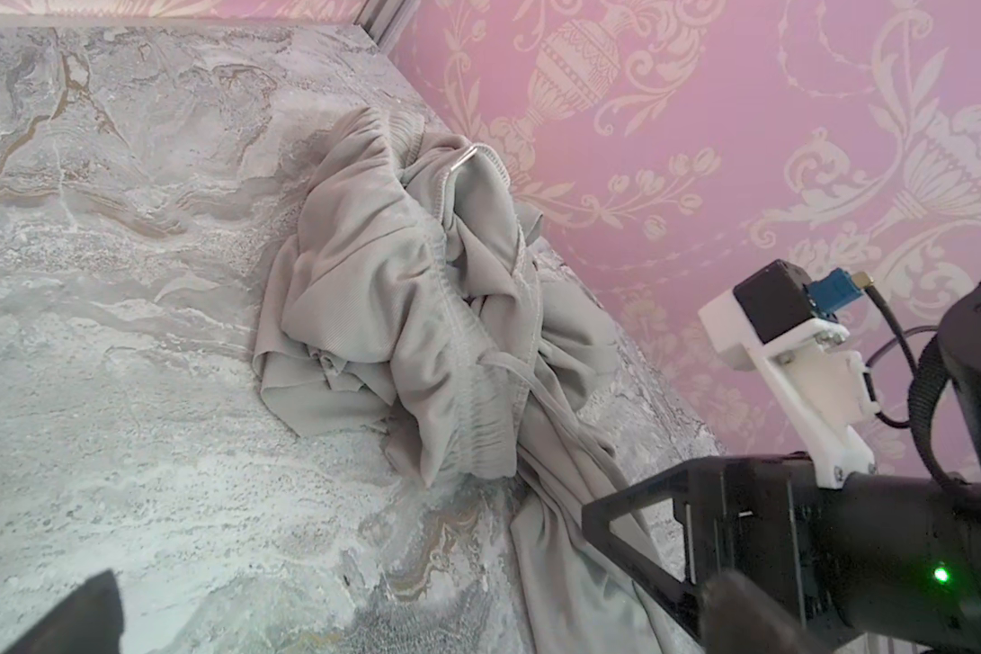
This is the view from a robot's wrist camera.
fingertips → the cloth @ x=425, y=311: 9.0 inches
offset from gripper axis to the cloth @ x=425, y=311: 0.4 inches right, then 3.1 inches down
